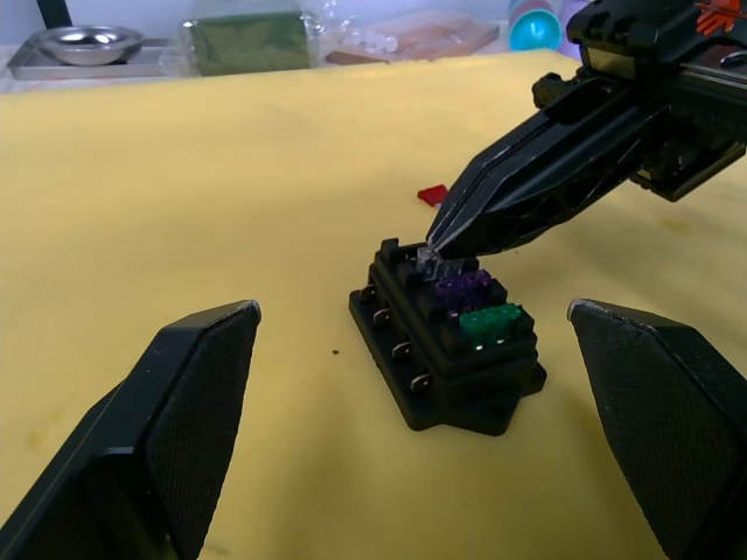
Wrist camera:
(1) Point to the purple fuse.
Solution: [462, 286]
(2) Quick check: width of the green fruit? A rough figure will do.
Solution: I don't see any green fruit in this image.
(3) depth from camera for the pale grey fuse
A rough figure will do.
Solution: The depth is 165 mm.
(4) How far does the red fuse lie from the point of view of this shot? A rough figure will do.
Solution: Approximately 265 mm.
